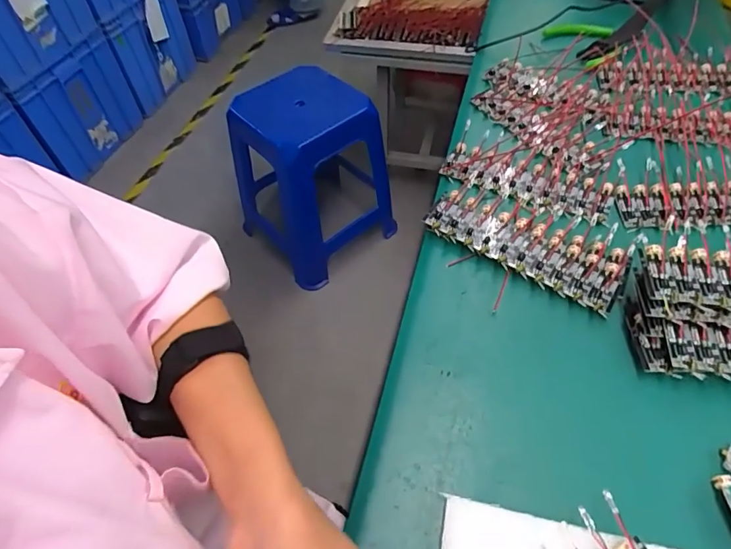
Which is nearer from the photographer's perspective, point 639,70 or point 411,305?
point 411,305

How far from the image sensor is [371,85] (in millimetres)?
1502

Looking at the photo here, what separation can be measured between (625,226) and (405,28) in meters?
0.920

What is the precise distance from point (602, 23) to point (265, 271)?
3.374 feet

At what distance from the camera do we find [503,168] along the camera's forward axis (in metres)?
0.433

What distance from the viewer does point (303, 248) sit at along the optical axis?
1.250m

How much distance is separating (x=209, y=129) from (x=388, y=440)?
5.646 feet

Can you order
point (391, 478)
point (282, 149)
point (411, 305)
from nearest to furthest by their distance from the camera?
point (391, 478)
point (411, 305)
point (282, 149)

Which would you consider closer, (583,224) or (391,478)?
(391,478)

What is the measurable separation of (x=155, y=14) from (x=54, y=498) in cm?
197.7

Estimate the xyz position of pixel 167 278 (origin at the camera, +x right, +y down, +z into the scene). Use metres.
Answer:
(-0.135, 0.003, 0.306)

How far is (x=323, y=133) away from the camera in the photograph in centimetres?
100.8

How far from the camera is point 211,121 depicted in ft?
5.892

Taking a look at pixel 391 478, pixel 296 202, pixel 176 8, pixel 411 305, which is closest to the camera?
pixel 391 478

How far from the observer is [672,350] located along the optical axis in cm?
30.6

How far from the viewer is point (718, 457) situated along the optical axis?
0.919 feet

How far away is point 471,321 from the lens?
1.155 ft

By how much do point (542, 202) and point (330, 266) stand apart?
903 millimetres

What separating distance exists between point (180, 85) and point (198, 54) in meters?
0.196

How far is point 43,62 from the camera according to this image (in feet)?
4.454

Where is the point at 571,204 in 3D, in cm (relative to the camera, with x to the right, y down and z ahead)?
(18.7, -6.4, 40.8)

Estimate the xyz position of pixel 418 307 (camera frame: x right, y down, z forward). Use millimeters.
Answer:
(43, 27, 365)
